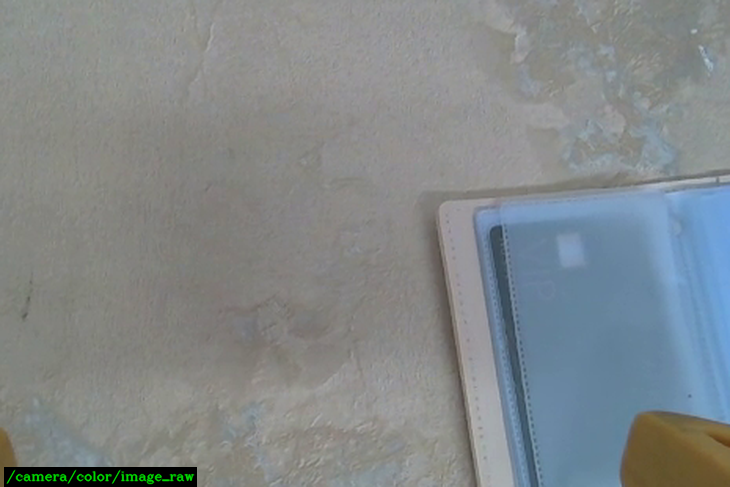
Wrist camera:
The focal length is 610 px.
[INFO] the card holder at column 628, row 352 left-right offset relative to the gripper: Right 10.4 cm.
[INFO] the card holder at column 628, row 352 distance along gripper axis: 9.3 cm.
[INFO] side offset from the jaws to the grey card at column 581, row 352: Right 8.9 cm.
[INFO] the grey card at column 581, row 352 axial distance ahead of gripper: 9.3 cm.
